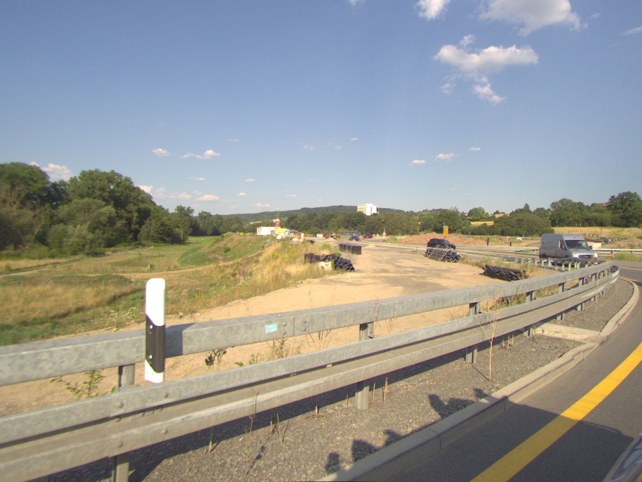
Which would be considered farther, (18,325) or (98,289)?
(98,289)

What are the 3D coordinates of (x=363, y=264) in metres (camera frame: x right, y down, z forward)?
(4.00, 2.13, 36.88)

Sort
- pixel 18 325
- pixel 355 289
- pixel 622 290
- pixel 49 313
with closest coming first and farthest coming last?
pixel 622 290
pixel 355 289
pixel 18 325
pixel 49 313

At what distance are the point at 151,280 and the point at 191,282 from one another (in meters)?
7.42

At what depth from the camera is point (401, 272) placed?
32010mm

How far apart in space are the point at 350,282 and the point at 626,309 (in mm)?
14950

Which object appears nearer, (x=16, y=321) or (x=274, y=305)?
(x=274, y=305)

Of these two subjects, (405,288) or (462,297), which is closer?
(462,297)

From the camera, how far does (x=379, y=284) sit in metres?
20.8

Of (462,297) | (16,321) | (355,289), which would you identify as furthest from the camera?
(16,321)

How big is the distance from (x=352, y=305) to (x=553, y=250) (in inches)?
1094

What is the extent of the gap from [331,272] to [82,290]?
40.6 meters

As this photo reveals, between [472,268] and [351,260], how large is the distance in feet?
35.4

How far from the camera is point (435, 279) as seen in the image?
25.4 meters

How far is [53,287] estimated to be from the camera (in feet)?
190

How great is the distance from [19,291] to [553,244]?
62947 mm

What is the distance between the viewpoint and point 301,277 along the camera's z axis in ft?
88.3

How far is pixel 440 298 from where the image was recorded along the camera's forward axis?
15337 millimetres

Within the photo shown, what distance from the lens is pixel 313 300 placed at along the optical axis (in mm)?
14413

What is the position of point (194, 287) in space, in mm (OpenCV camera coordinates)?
(-18617, 6556, 59474)

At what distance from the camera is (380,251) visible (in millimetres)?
53615

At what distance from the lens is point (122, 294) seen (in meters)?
53.3

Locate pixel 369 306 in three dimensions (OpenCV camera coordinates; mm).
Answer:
(1630, 2083, 13236)
